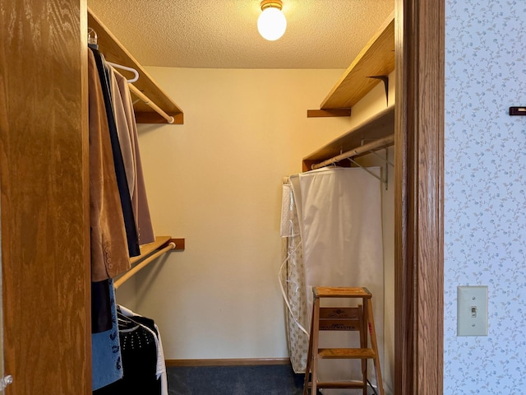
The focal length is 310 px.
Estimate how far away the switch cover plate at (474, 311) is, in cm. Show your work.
Endpoints: (472, 285), (472, 336)
Real size ≈ 11.6 cm
Size in pixels = 336 - 285 = 51 px
Depth = focal length · real size / size in pixels = 310 · 11.6 / 51 = 70.5 cm
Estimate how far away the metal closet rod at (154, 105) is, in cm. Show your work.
Endpoints: (128, 86), (174, 122)
Real size ≈ 35.4 cm
Size in pixels = √((174 - 128)² + (122 - 86)²) = 58 px
Depth = focal length · real size / size in pixels = 310 · 35.4 / 58 = 189.2 cm
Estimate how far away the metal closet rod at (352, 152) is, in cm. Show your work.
Endpoints: (311, 168), (394, 139)
Real size ≈ 41.0 cm
Size in pixels = √((394 - 311)² + (168 - 139)²) = 88 px
Depth = focal length · real size / size in pixels = 310 · 41.0 / 88 = 144.4 cm
